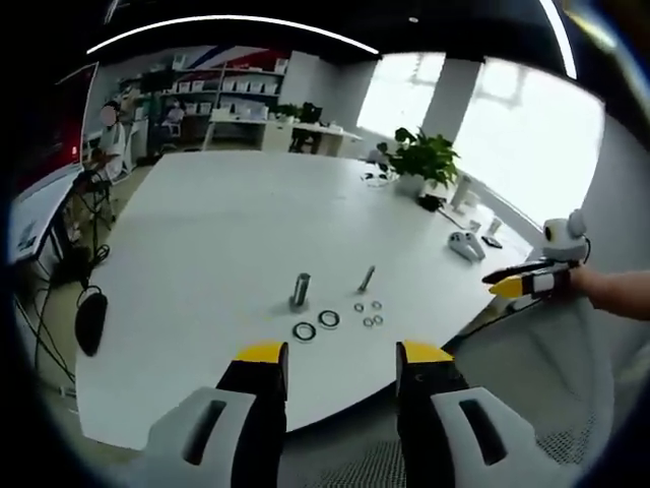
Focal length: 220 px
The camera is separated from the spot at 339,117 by 4.48 m.
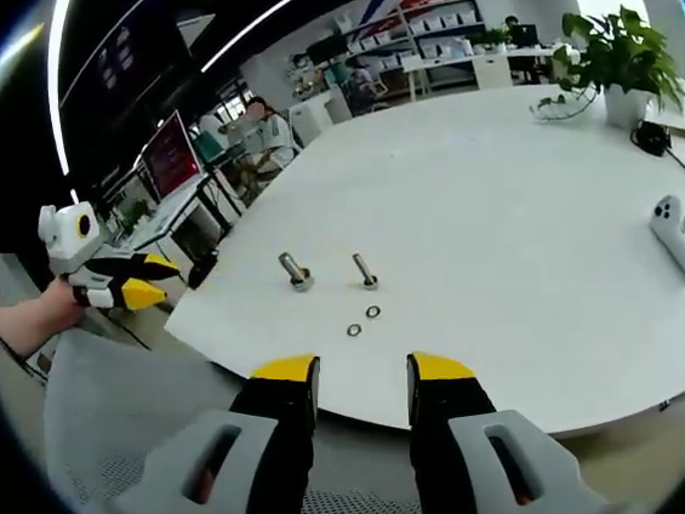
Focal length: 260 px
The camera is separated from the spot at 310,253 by 0.47 m.
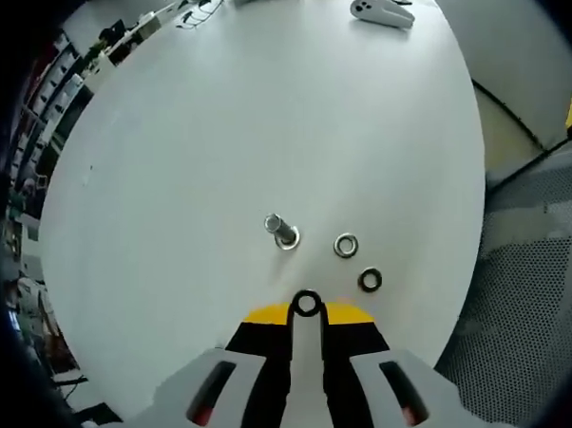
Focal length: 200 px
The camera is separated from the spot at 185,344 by 0.15 m.
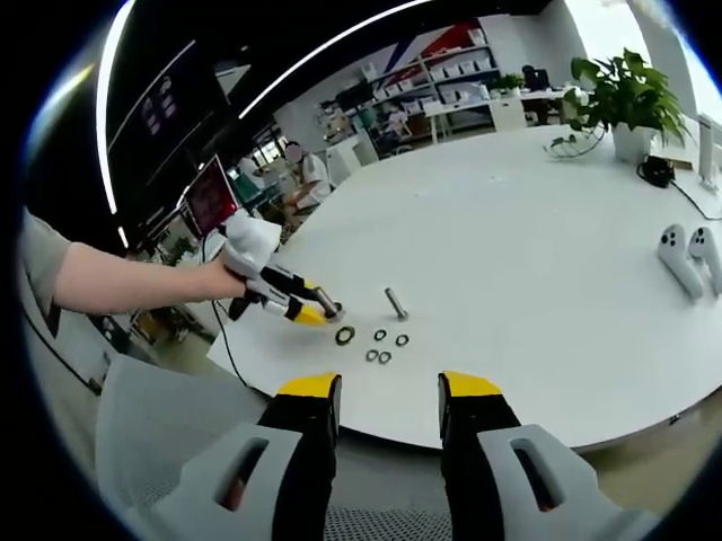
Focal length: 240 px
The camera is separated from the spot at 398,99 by 4.13 m.
